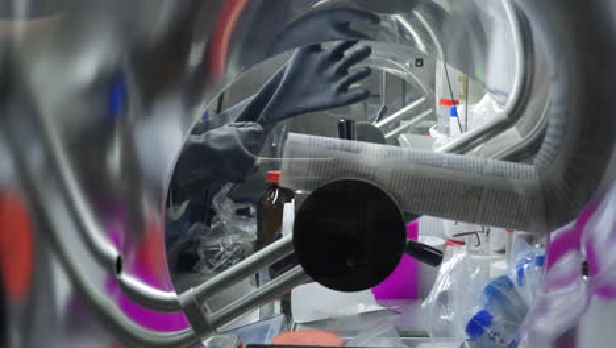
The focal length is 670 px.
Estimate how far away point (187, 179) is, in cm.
108.4
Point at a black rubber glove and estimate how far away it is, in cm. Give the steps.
Position in the image: (317, 82)
Endpoints: (257, 120), (371, 50)
Span in pixels = √((371 - 257)² + (120 - 50)²) = 134 px
Actual span ≈ 23.0 cm
Distance from the camera = focal length · actual span / span in pixels = 670 · 23.0 / 134 = 115.0 cm
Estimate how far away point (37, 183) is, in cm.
86.5
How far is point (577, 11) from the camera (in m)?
0.902
